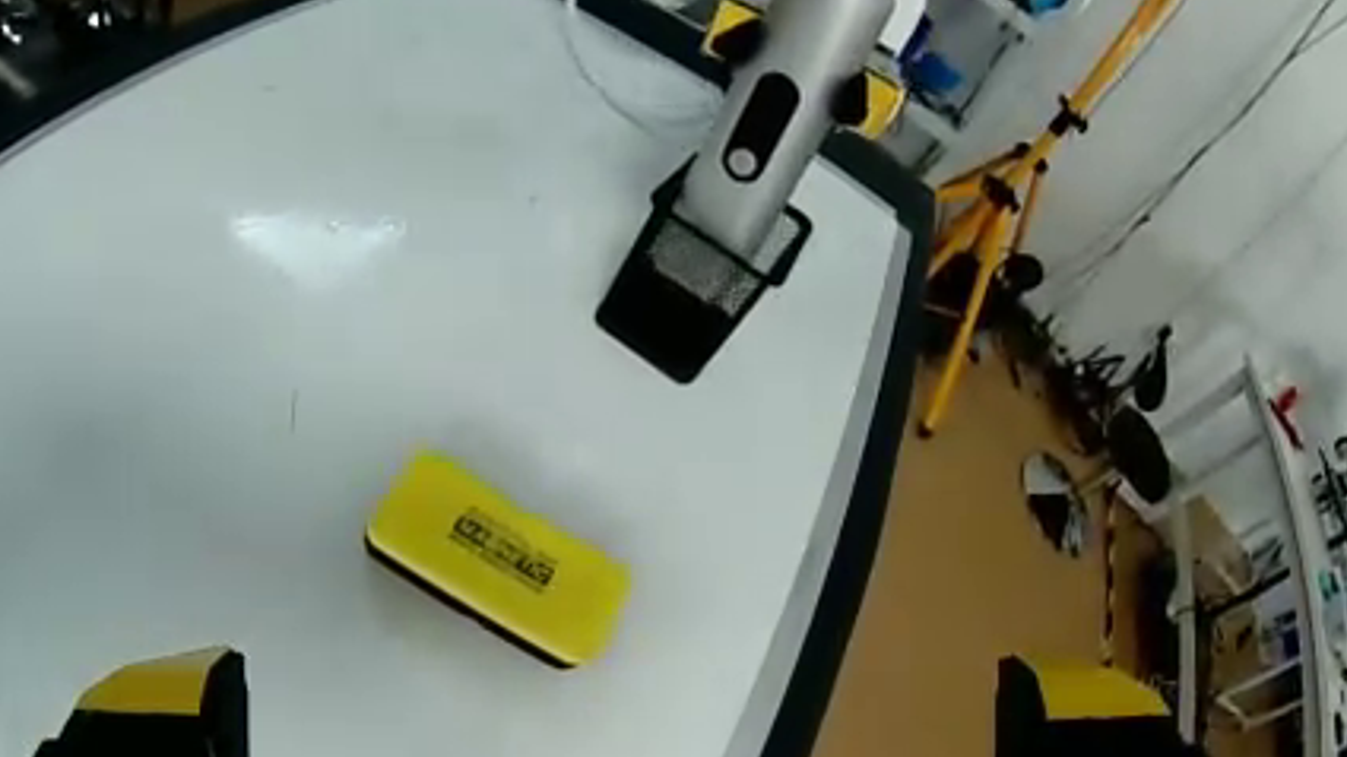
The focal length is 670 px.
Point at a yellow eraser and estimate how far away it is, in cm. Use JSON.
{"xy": [546, 590], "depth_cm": 26.5}
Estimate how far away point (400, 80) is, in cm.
46.8
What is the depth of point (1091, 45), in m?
1.634
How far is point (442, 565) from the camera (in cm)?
25.4
